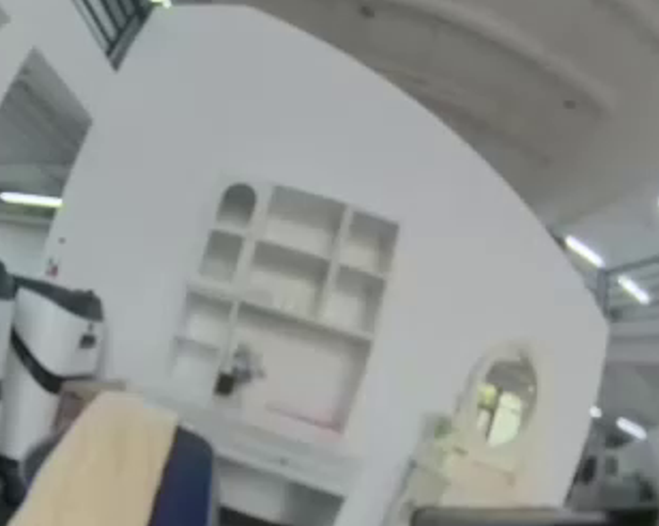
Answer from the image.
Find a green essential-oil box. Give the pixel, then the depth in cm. No green essential-oil box in view.
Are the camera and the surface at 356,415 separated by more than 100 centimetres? Yes.
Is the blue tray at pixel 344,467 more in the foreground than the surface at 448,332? Blue tray not found.
